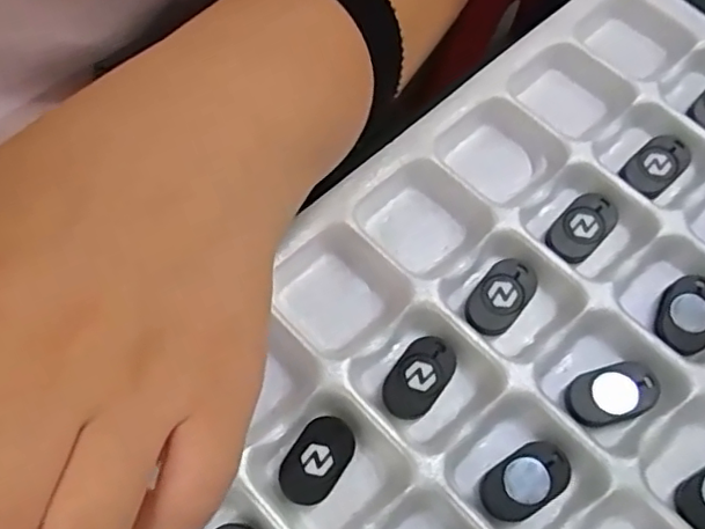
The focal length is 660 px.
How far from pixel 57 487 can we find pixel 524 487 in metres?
0.140

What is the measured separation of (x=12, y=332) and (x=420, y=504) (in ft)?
0.444

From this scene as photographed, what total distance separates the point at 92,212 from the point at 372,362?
0.381ft

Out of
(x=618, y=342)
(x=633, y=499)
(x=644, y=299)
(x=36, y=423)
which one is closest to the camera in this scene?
(x=36, y=423)

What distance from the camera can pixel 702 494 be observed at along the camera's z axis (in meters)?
0.216

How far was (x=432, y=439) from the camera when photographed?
0.218m

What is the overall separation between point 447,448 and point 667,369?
0.080 m

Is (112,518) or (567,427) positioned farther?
(567,427)

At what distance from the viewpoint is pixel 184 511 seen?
5.97 inches

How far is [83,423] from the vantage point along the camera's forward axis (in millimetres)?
138

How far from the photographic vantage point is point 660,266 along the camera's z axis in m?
0.260

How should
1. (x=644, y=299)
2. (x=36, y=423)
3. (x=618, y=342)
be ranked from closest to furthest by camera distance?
1. (x=36, y=423)
2. (x=618, y=342)
3. (x=644, y=299)

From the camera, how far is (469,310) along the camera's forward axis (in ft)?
0.783

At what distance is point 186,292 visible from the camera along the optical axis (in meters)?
0.152

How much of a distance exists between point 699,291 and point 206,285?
18.1 centimetres

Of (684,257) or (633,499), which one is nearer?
(633,499)

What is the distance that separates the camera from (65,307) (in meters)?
0.138

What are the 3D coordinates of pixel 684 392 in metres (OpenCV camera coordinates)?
(0.108, 0.042, 0.225)

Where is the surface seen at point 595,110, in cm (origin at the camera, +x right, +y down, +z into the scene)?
(10.1, -6.4, 29.1)

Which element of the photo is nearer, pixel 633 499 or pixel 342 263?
pixel 633 499

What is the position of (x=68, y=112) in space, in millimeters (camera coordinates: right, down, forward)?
(-70, -38, 161)

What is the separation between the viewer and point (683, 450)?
9.08 inches

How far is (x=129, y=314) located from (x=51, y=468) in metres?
0.036
